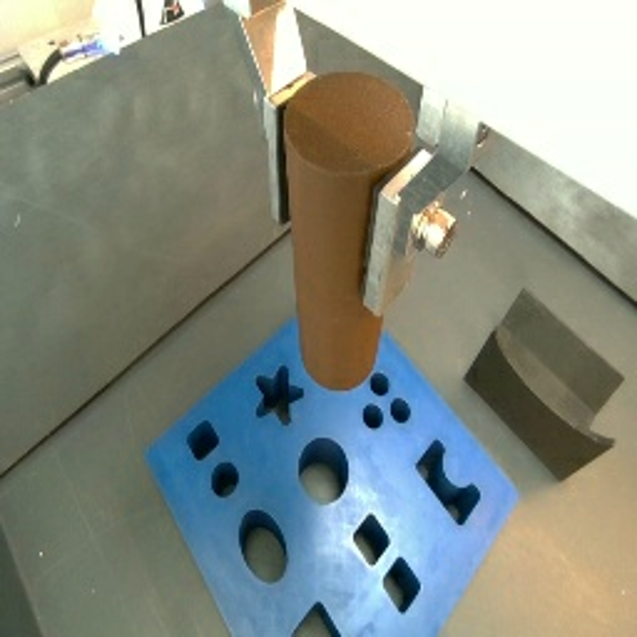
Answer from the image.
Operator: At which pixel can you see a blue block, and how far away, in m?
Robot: (x=237, y=474), 0.331 meters
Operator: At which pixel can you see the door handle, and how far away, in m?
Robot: no door handle visible
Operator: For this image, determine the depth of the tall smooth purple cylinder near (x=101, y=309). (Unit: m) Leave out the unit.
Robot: tall smooth purple cylinder not visible
